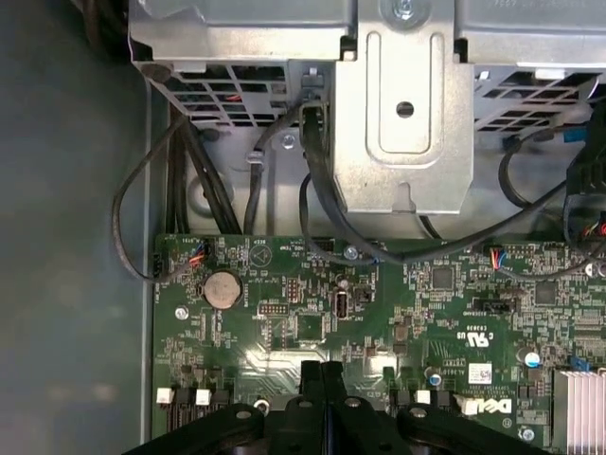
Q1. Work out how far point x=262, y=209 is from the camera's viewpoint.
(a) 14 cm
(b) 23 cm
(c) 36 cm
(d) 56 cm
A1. b

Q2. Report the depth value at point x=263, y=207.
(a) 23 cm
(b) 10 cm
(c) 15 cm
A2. a

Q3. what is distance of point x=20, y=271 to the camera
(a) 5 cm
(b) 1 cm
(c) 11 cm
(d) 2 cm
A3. c

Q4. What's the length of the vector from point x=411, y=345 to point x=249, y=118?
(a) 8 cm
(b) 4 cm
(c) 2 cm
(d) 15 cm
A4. d

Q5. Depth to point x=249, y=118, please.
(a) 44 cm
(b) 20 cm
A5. b

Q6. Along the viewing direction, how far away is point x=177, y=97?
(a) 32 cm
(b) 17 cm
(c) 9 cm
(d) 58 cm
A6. b

